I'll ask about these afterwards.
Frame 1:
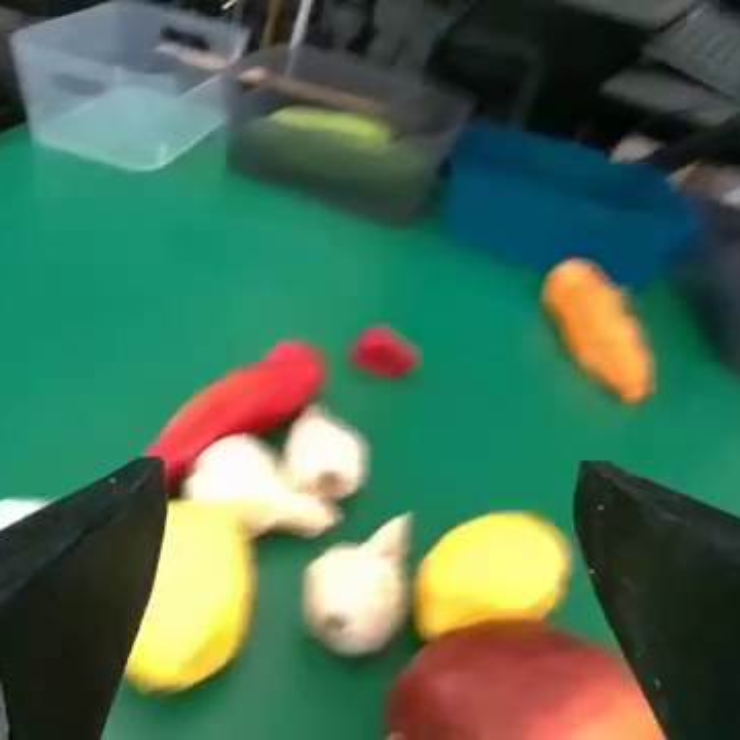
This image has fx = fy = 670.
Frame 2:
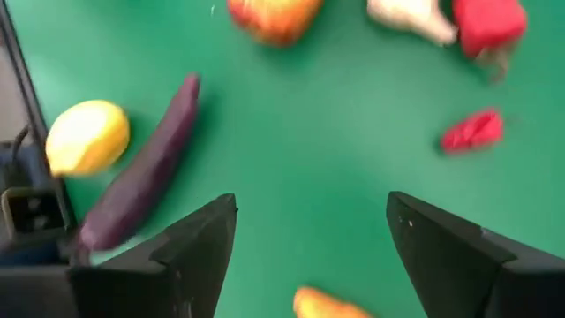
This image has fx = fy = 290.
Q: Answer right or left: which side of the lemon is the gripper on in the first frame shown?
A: Left.
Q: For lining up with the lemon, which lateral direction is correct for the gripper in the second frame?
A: Left.
